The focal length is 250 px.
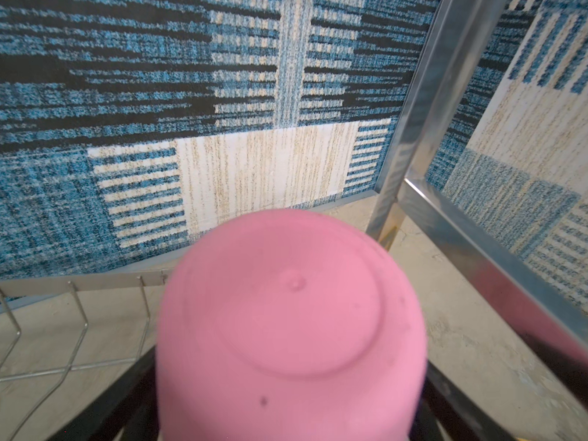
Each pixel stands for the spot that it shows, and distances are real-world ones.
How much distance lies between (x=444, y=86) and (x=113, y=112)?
23.1 cm

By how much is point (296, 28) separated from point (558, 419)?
1.246ft

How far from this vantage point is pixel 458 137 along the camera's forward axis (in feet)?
1.222

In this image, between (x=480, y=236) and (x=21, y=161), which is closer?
(x=480, y=236)

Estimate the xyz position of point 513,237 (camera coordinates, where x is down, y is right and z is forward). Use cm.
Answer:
(2.1, 29.5, 34.9)

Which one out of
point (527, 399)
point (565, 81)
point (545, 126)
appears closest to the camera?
point (527, 399)

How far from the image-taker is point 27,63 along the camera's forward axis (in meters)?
0.156

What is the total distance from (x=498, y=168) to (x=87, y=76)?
1.504 feet

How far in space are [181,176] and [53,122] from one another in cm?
10.3

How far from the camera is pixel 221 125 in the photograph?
25.3 centimetres

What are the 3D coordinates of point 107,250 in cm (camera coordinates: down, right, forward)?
(2.9, -19.4, 25.0)

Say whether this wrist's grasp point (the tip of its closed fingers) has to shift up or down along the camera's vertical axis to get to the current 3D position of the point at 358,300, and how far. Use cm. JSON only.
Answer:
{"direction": "up", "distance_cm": 3.0}

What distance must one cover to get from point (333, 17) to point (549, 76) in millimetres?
247

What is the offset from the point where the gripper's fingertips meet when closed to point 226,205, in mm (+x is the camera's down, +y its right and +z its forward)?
(-67, -80, 213)

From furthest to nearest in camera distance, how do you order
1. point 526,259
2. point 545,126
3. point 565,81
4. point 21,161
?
point 526,259
point 545,126
point 565,81
point 21,161

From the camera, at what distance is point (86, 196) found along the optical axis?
215 mm

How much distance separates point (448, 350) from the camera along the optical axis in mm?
227

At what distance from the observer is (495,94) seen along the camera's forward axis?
0.326m

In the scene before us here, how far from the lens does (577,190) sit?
290 mm

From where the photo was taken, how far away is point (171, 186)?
0.837 ft

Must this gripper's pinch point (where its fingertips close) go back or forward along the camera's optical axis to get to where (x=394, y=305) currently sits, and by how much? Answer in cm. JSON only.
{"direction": "back", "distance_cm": 2.7}

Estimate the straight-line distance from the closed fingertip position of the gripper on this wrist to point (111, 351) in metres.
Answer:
0.168

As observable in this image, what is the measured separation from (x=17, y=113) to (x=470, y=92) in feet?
1.574

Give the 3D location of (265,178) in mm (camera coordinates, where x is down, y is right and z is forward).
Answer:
(-52, -38, 320)

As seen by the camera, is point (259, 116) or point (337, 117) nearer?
point (259, 116)

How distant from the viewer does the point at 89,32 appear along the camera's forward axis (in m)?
0.166

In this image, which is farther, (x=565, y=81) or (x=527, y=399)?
(x=565, y=81)
